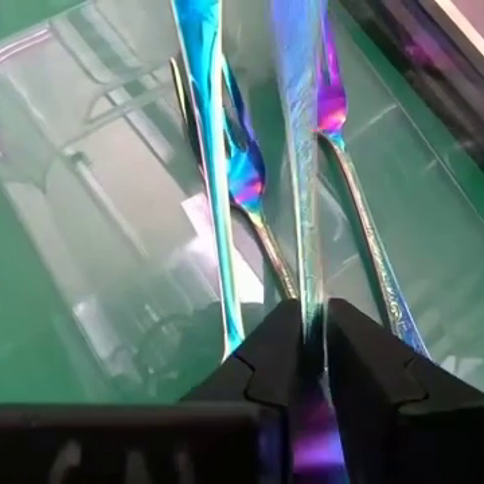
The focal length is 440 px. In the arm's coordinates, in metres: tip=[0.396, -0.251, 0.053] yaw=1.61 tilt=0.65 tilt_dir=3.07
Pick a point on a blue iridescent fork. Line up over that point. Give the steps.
Blue iridescent fork: pixel (331, 92)
Where the gripper would land: (280, 335)
Error right in the picture ~ 0.019 m
Error up in the picture ~ 0.092 m
Picture right, in the arm's axes = (cos(yaw), sin(yaw)) = (cos(1.61), sin(1.61)) = (-0.039, 0.999)
Picture up, in the arm's axes = (-sin(yaw), cos(yaw)) = (-0.999, -0.039)
Move = error right * picture right + error up * picture up = 0.019 * (-0.039, 0.999) + 0.092 * (-0.999, -0.039) = (-0.093, 0.015) m
Target = tip + move = (0.396, -0.251) + (-0.093, 0.015) = (0.303, -0.236) m
Length of the move = sqrt((-0.093)**2 + 0.015**2) = 0.094 m
Lined up before moving (within 0.02 m)? 0.094 >= 0.02, so no
